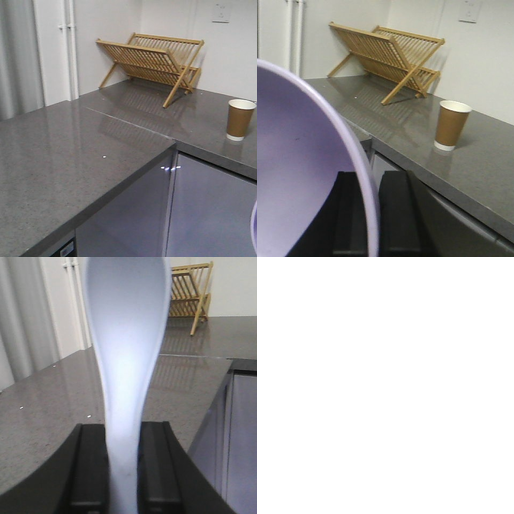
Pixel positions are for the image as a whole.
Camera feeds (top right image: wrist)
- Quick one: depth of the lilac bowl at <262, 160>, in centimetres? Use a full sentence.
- From where the picture was taken, the lilac bowl at <262, 160> is about 15.6 cm away.
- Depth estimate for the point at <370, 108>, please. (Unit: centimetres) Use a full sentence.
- Seen from the camera, the point at <370, 108> lies at a depth of 102.5 cm.
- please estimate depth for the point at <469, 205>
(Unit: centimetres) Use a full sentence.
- The point at <469, 205> lies at roughly 62.3 cm from the camera.
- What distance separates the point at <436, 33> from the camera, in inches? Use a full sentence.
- In this image, the depth of the point at <436, 33> is roughly 50.4 in.
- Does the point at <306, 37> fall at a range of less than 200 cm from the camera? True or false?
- true
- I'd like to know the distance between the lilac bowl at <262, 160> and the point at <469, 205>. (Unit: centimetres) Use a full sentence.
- The vector from the lilac bowl at <262, 160> to the point at <469, 205> has a length of 55.8 cm.
